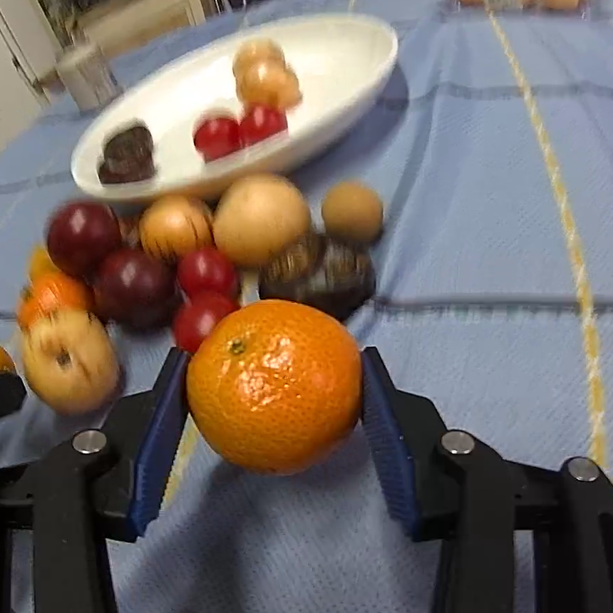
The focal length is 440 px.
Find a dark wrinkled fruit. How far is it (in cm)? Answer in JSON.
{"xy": [328, 274], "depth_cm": 16.5}
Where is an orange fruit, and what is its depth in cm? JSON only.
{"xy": [276, 374], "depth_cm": 9.7}
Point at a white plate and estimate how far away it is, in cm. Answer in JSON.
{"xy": [343, 59], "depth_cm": 32.1}
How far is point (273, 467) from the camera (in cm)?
9.8
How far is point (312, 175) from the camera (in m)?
0.248
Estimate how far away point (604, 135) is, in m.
0.185
